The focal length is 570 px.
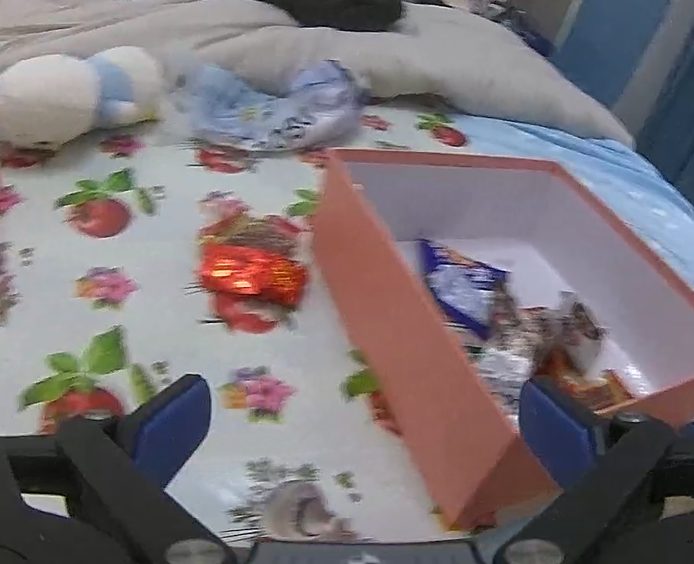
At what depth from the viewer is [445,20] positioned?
119.3cm

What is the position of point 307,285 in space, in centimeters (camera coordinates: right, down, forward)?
(-3.7, 0.4, 54.4)

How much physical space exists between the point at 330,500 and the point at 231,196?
0.364 metres

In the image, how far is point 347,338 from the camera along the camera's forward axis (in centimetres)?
51.0

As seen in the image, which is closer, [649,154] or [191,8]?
[191,8]

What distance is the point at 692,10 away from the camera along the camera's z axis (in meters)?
1.935

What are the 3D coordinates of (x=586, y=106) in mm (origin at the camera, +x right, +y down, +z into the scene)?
(479, -349, 1041)

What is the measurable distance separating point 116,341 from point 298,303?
171 millimetres

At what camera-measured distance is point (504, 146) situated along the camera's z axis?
91.2 centimetres

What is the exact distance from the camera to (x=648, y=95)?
2224 mm

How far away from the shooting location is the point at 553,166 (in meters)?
0.650

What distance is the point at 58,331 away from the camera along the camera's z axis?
16.86 inches

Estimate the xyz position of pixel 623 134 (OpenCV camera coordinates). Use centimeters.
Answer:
(57.3, -30.1, 106.4)

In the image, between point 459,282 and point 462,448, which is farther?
point 459,282

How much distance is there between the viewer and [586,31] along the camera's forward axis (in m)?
1.771

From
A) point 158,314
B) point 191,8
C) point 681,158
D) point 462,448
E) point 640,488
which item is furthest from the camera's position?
point 681,158

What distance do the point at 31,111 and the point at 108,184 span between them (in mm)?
122

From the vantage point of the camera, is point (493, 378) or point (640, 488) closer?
point (640, 488)

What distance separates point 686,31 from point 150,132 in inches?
93.02

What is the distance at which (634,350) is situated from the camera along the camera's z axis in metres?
0.559

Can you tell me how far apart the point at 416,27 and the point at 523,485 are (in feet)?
3.178

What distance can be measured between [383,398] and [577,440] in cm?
35.7

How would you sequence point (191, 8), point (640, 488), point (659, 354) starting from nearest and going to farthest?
point (640, 488), point (659, 354), point (191, 8)
